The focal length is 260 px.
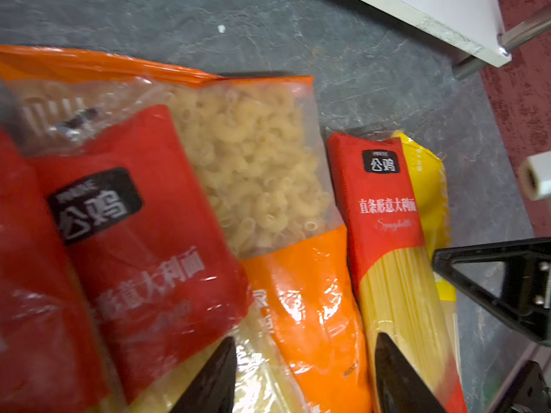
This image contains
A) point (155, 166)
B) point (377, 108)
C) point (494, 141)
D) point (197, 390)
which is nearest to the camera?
point (197, 390)

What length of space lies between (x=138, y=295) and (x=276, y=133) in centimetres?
11.8

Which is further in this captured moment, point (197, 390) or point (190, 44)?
point (190, 44)

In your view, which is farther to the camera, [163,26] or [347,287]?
[163,26]

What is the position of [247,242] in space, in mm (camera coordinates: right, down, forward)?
(-16, 20, 160)

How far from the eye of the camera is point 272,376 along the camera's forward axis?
14.1 cm

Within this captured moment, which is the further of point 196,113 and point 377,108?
point 377,108

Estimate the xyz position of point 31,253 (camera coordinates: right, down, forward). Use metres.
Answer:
(-0.085, 0.015, 0.103)

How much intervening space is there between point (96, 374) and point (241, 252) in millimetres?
76

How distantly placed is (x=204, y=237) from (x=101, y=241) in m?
0.04

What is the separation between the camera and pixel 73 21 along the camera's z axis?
7.33 inches

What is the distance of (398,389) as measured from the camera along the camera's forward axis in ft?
0.23

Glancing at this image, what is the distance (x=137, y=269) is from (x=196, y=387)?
0.06 meters

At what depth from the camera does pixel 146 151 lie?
0.13 meters

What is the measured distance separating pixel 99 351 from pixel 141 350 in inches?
0.59

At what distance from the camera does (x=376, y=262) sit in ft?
0.67

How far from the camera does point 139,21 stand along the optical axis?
20.2 centimetres

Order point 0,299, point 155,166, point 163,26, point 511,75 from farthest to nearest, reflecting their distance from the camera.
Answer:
1. point 511,75
2. point 163,26
3. point 155,166
4. point 0,299

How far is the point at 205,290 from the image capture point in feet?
0.42

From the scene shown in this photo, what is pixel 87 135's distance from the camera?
132 millimetres

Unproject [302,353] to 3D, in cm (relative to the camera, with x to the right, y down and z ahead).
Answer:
(1.7, 8.4, 16.2)

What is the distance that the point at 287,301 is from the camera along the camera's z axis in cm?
16.1

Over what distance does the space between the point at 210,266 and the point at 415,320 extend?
17.9cm
